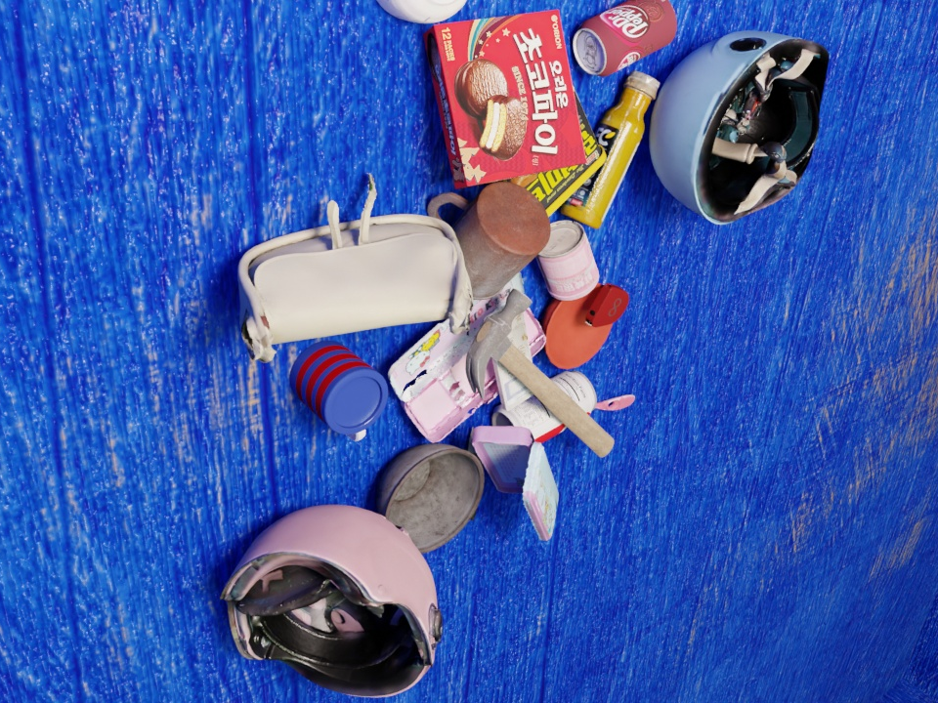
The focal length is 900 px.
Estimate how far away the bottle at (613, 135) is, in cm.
107.3
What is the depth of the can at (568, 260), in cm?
109.2
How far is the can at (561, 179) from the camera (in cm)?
98.5
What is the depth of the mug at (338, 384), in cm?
95.2
